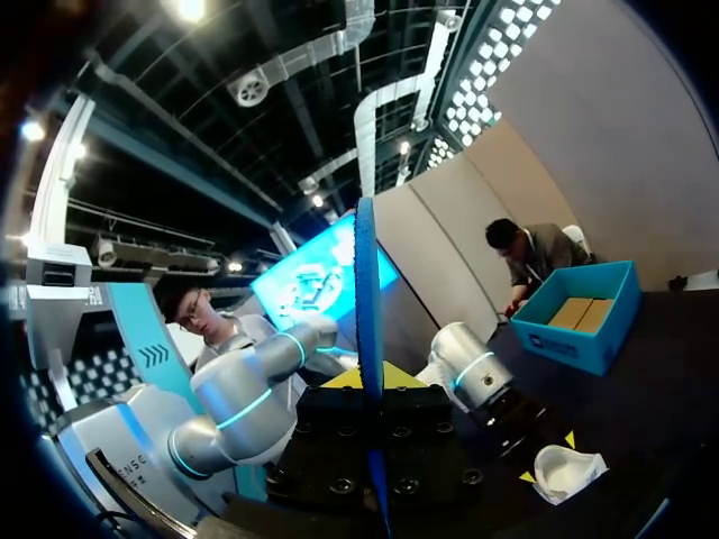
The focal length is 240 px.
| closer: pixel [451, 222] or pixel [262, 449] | pixel [262, 449] |
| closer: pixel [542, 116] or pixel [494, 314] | pixel [542, 116] |
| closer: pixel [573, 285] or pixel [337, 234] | pixel [573, 285] |
